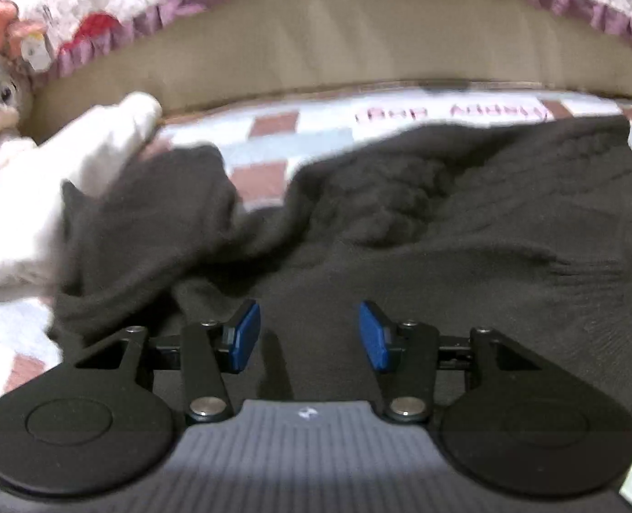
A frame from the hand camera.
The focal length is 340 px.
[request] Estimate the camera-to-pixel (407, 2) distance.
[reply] 37.5 centimetres
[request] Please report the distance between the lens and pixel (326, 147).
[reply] 39.2 centimetres
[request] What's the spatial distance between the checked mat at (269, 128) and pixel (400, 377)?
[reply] 43.6 centimetres
